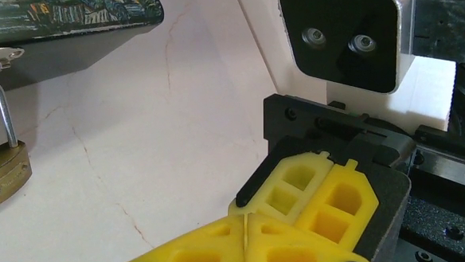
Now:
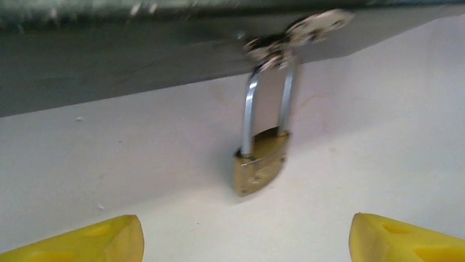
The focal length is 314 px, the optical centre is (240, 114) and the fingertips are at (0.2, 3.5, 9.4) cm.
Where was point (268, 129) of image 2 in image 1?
[1, 145]
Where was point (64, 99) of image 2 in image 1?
out of view
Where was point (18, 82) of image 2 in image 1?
out of view
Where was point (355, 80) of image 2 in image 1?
[98, 88]
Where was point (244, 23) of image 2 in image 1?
out of view
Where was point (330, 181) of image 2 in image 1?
[89, 174]
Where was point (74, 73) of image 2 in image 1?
out of view
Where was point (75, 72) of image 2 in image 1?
out of view
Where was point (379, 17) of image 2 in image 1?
[64, 44]
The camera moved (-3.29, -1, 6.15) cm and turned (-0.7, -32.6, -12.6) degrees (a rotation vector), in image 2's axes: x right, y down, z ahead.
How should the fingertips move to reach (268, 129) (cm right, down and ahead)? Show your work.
Same point in image 1: (1, 145)
Lens distortion: small
With the camera's turn undone = (1, 145) rotated by (0.7, 32.6, 12.6) degrees = (213, 110)
Parallax in x = 213 - 268 = -55 px
Pixels from centre = 213 - 240 = -27 px
Depth = (focal length * move right - pixels from centre * move ahead) / parallax = (314 * (-3.29) - (-27) * 6.15) / (-55) = (-1033.06 - (-166.05)) / (-55) = -867.01 / (-55) = 15.8 cm
Right of the camera = (x - centre x) * depth / focal length = (268 - 240) * 15.8 / 314 = 1.4 cm
Down from the camera = (y - centre y) * depth / focal length = (129 - 114) * 15.8 / 314 = 0.8 cm
From the fingertips = (right, down, depth) - fingertips = (1.4, 0.8, 15.8) - (0.2, 3.5, 9.4) = (1.2, -2.7, 6.4) cm
If I closed now, would that point be between the fingertips? no
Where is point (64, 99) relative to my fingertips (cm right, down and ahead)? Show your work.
Same point in image 1: out of view, so can't triangulate
Depth by eye ~ 11.0 cm
Right of the camera = (x - centre x) * depth / focal length = (64 - 240) * 11.0 / 314 = -6.2 cm
Down from the camera = (y - centre y) * depth / focal length = (99 - 114) * 11.0 / 314 = -0.5 cm
From the fingertips = (right, down, depth) - fingertips = (-6.2, -0.5, 11.0) - (0.2, 3.5, 9.4) = (-6.4, -4.0, 1.6) cm
If I closed now, would that point be between the fingertips? no
